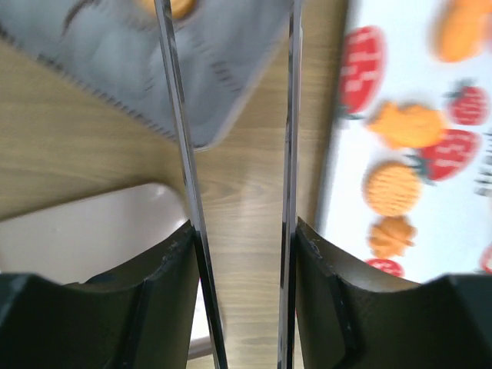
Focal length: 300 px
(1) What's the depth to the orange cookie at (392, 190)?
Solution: 264 millimetres
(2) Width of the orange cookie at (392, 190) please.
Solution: 48 millimetres
